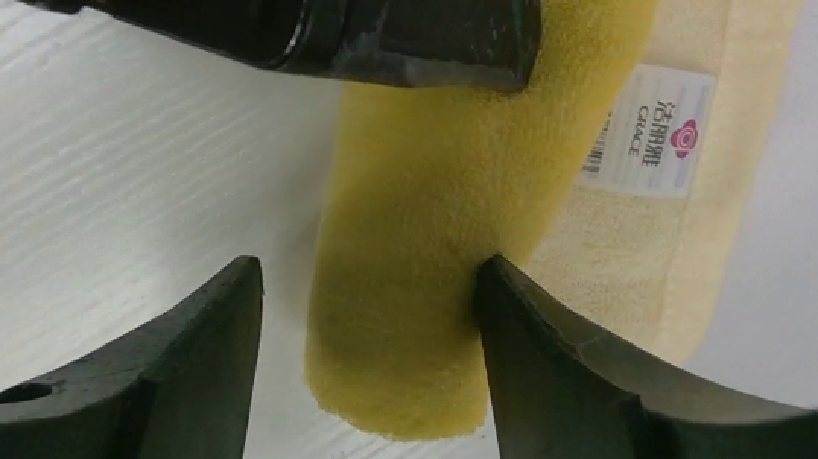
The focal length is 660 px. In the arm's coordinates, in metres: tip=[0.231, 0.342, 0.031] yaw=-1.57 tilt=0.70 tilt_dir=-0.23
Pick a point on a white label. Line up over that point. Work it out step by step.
White label: at (654, 131)
Spot straight below the gripper: (368, 267)
Error right in the picture ≈ 0.073 m
Error up in the picture ≈ 0.028 m
Picture right, in the arm's axes = (cos(yaw), sin(yaw)) = (cos(-1.57), sin(-1.57)) = (0.001, -1.000)
Picture up, in the arm's axes = (-sin(yaw), cos(yaw)) = (1.000, 0.001)
Move = error right · picture right + error up · picture up = 0.073 · (0.001, -1.000) + 0.028 · (1.000, 0.001) = (0.028, -0.073) m
Goal = tip + move = (0.231, 0.342) + (0.028, -0.073) = (0.259, 0.269) m
Length of the move = √(0.028² + (-0.073)²) = 0.078 m
Lined up before moving (within 0.02 m)? 0.078 ≥ 0.02, so no
